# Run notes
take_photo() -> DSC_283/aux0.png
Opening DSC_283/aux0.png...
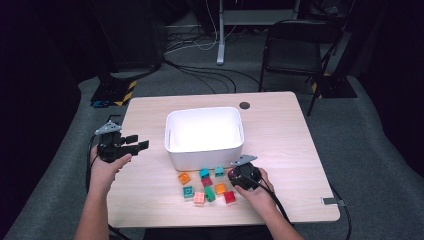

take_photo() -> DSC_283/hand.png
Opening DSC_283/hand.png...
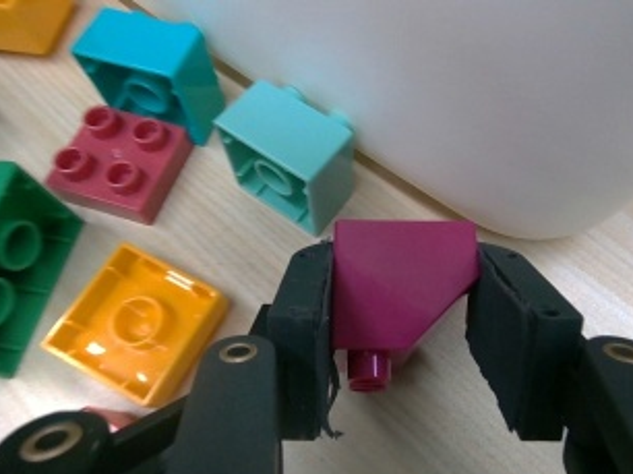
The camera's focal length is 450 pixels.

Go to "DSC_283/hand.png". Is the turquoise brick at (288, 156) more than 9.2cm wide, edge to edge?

no

